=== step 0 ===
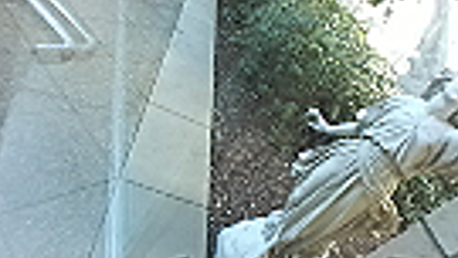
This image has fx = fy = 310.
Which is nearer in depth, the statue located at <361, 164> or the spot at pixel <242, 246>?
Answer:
The statue located at <361, 164>.
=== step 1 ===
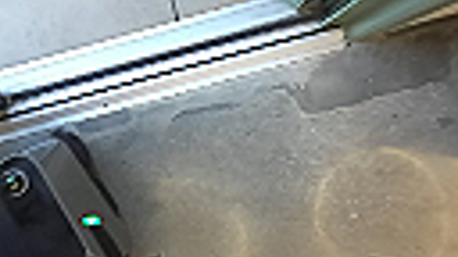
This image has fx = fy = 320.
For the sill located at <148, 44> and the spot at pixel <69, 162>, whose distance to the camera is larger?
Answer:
The sill located at <148, 44>.
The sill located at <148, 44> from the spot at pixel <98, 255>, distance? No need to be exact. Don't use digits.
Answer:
Fifty-four centimetres.
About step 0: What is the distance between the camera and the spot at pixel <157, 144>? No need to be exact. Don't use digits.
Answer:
One hundred sixty-four centimetres.
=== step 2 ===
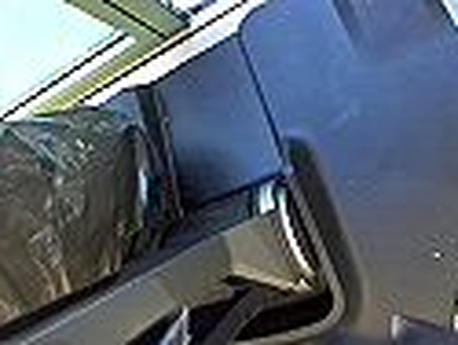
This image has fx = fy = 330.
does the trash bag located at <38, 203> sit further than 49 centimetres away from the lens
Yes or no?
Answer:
No.
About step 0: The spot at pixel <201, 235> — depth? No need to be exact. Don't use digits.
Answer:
One hundred forty-two centimetres.
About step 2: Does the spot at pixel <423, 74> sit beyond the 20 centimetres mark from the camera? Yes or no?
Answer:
Yes.
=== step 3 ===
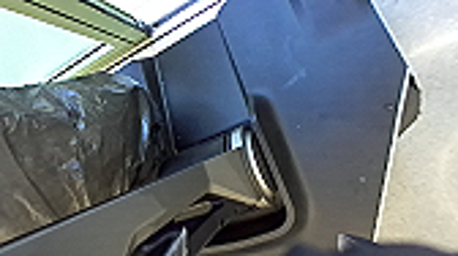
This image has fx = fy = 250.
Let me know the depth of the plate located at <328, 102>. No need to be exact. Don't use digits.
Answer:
Thirty-eight centimetres.
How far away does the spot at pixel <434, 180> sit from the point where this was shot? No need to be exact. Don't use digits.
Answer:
Fifty-five centimetres.
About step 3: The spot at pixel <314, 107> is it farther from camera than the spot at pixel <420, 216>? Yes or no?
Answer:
No.
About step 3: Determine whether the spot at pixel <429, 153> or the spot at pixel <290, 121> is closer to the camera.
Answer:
The spot at pixel <290, 121>.
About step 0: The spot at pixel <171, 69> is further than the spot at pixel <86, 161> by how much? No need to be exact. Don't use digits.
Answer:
Seventy-nine centimetres.
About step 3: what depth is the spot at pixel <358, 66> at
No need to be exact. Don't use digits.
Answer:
Thirty-six centimetres.
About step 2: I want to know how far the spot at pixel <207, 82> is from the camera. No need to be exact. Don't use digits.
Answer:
Fifty-three centimetres.
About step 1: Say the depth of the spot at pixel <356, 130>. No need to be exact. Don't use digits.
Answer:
Ninety-one centimetres.
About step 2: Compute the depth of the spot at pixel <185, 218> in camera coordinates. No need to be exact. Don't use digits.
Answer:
Forty centimetres.
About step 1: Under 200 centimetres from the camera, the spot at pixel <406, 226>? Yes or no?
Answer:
Yes.
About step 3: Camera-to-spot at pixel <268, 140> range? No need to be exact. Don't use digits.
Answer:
Forty centimetres.
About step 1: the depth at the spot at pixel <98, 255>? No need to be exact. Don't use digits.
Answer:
Sixty-four centimetres.
